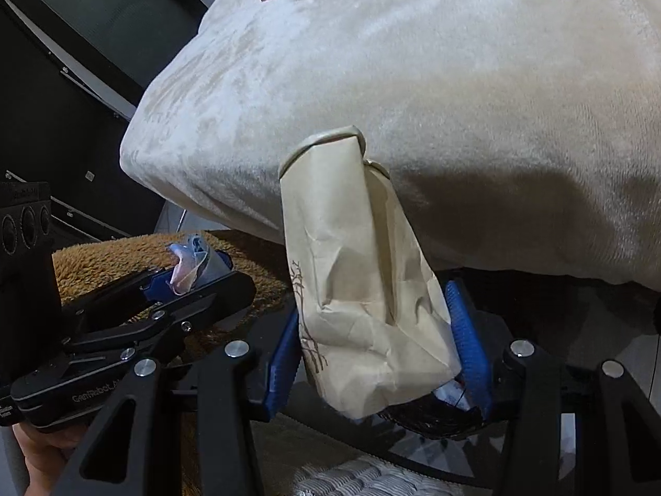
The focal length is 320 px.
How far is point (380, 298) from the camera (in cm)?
8.7
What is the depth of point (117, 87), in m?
1.031
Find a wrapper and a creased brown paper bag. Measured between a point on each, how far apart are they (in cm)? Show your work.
Wrapper: pixel (191, 264), depth ≈ 13.2 cm
Creased brown paper bag: pixel (359, 280), depth ≈ 8.8 cm
Offset across the image ≈ 8.2 cm
Depth offset = 13.2 - 8.8 = 4.4 cm
Straight-line distance = √(offset across the image² + depth offset²) = √(8.2² + 4.4²) = 9.3 cm
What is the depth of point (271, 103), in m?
0.191
